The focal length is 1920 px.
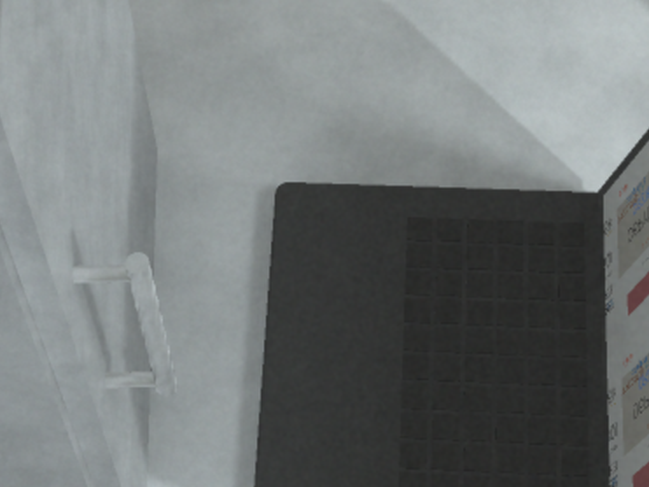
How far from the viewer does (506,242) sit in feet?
3.990

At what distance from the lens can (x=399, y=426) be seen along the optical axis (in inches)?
45.75

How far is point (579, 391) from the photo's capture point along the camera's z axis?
1169mm

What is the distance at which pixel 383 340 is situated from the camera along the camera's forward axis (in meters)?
1.188

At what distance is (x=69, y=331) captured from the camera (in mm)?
856

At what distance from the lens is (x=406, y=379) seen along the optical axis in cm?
117.6

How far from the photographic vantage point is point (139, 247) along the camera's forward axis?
3.747 ft

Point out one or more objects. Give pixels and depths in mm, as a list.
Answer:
- laptop [515,416]: 1164 mm

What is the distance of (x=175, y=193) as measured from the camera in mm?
1253
